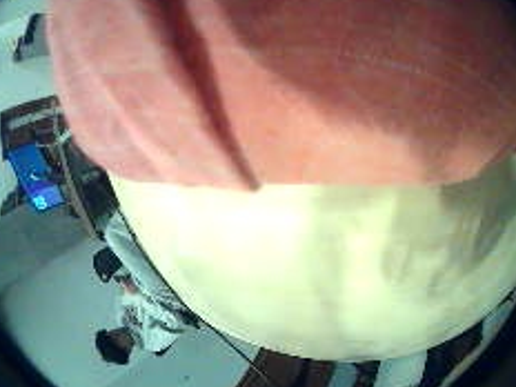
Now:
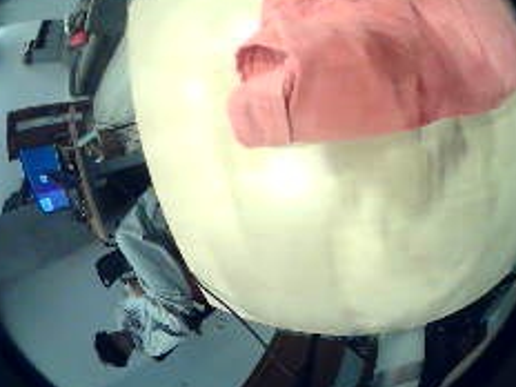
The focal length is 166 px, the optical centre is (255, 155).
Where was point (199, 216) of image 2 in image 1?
[159, 242]
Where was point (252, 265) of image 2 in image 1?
[229, 305]
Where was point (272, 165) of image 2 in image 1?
[236, 203]
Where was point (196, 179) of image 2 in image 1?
[144, 199]
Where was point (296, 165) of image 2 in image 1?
[283, 210]
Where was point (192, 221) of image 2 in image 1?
[154, 244]
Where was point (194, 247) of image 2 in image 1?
[165, 269]
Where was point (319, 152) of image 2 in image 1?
[334, 190]
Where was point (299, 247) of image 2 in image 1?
[286, 307]
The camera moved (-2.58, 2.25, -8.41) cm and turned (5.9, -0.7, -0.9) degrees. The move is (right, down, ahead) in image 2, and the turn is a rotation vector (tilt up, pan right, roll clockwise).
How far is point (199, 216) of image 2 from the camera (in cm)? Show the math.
In image 1: (159, 242)
Lens distortion: too large to triangulate
Depth ≈ 23.9 cm
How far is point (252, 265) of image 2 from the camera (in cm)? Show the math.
In image 1: (229, 305)
Lens distortion: too large to triangulate
Depth ≈ 21.0 cm
